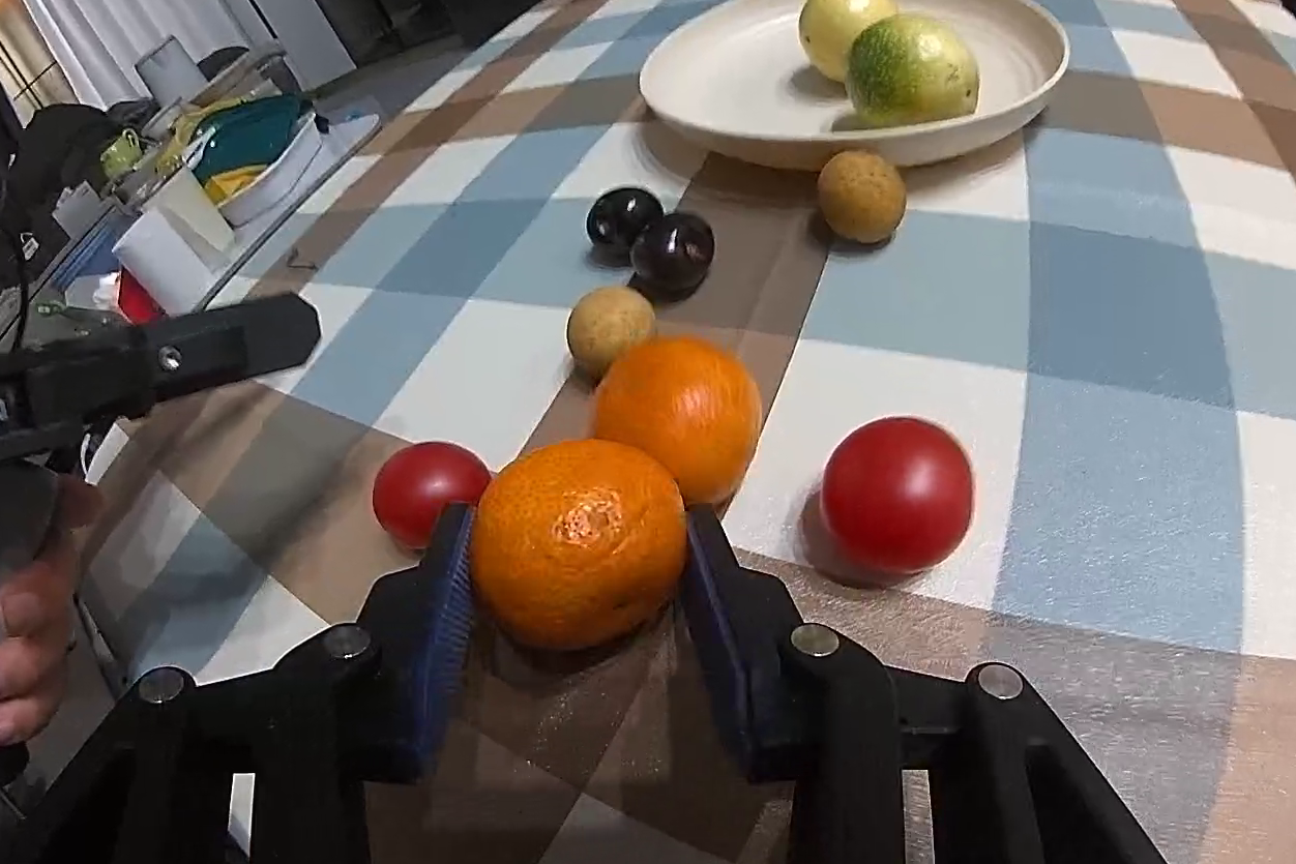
Question: Working rightmost-first in the camera view, which should be grasped before the other, the red tomato at (894, 493) or the orange at (578, 530)?
Answer: the red tomato

Question: A crop window is centered on the red tomato at (894, 493). To re-center it on the orange at (578, 530), which way should it slide, left or right?
Answer: left

Question: If the photo were flipped upside down, which of the orange at (578, 530) or the green fruit at (911, 67) would end up nearer the top edge?
Answer: the orange

Question: Compared with the green fruit at (911, 67), does the red tomato at (894, 493) need the focus ring turned more toward minimum focus?
Answer: yes

Question: With two side-by-side cameras at this spot, which would have the smaller pixel offset between views: the orange at (578, 530) or the green fruit at (911, 67)?
Answer: the green fruit

